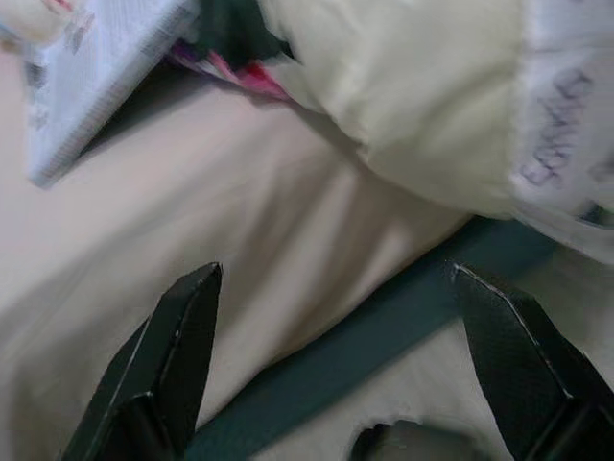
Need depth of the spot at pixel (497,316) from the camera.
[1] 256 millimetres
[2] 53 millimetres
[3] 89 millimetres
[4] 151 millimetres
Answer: 3
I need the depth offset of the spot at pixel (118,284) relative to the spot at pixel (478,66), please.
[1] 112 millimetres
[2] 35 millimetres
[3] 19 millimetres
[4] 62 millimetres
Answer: 1
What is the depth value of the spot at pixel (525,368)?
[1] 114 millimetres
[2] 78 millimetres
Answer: 2
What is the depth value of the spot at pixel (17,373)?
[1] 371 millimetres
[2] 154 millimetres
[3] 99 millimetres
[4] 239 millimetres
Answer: 4
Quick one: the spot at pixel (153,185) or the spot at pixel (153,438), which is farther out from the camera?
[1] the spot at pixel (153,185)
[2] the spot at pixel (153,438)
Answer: 1
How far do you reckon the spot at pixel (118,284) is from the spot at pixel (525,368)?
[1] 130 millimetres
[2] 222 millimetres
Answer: 2
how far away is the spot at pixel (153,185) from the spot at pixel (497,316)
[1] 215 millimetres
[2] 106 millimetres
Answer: 1
